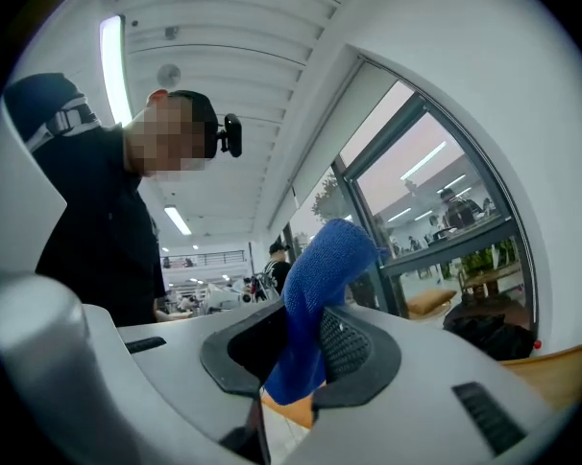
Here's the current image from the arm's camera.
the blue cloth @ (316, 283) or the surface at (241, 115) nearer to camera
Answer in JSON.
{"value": "blue cloth @ (316, 283)"}

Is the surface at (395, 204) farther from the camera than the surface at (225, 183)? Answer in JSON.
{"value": false}

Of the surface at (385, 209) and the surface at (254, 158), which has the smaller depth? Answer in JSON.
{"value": "surface at (385, 209)"}

